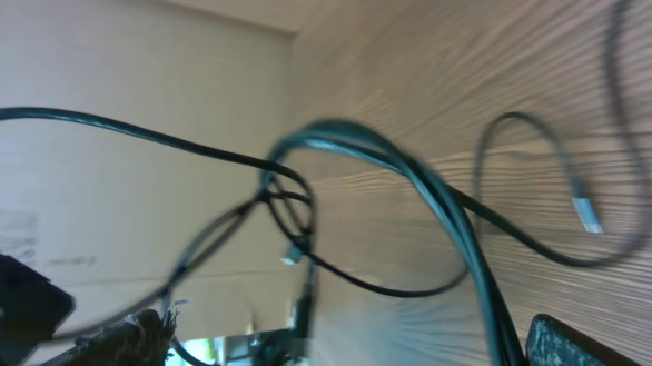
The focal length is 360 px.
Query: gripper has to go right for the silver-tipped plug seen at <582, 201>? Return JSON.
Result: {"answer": true}
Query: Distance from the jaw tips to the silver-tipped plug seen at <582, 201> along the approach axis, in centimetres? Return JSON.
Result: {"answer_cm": 17.2}
